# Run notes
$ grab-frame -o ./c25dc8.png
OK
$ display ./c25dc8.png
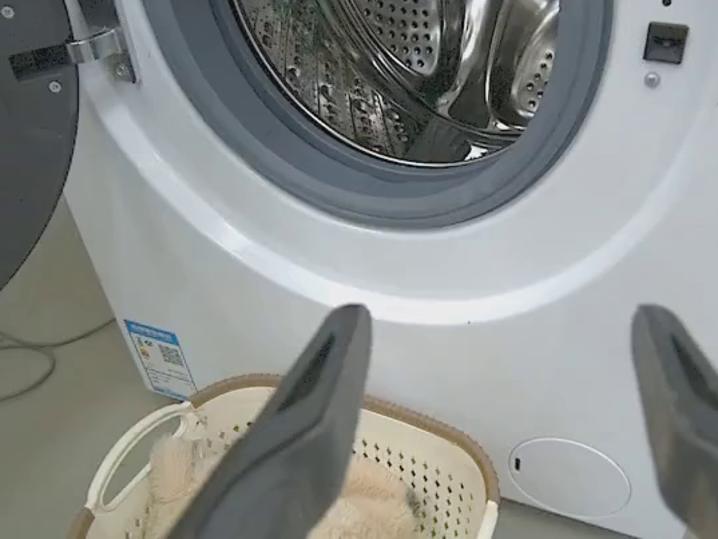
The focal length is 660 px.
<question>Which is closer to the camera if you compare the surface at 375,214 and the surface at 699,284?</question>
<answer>The surface at 699,284</answer>
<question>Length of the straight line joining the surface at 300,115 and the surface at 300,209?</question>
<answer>Around 9.5 centimeters</answer>
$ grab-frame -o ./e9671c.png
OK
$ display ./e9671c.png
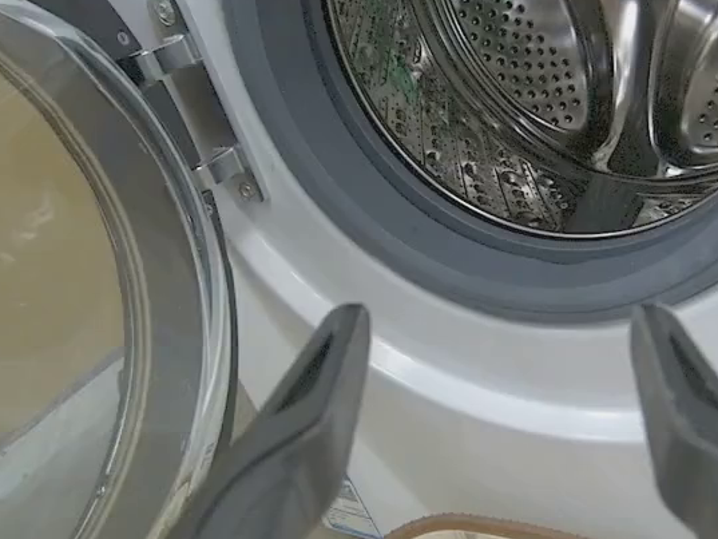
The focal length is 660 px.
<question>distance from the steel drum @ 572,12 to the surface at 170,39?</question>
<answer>Around 40.4 centimeters</answer>
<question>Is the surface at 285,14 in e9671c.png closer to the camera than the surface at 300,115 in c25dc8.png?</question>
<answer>Yes</answer>
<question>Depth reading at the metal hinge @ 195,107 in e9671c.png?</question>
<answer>Around 44.9 centimeters</answer>
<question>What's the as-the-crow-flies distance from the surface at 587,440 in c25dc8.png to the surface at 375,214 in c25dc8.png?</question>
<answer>Around 26.0 centimeters</answer>
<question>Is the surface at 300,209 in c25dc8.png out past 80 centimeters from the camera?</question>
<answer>No</answer>
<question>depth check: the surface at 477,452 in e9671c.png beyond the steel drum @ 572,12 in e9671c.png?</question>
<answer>No</answer>
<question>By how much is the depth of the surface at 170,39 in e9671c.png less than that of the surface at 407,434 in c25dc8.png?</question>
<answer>15.2 centimeters</answer>
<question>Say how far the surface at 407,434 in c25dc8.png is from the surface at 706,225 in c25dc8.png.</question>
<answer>Around 32.5 centimeters</answer>
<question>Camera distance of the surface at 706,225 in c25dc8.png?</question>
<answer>Around 37.9 centimeters</answer>
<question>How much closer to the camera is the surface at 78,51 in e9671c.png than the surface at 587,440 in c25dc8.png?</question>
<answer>14.4 centimeters</answer>
